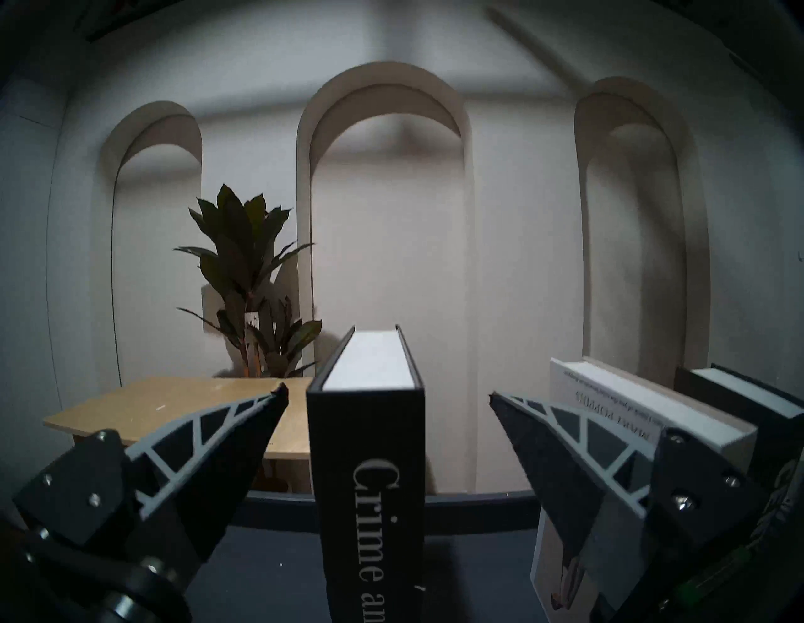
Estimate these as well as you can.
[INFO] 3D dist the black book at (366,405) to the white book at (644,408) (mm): 146
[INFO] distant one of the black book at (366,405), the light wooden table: light wooden table
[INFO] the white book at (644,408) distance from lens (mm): 139
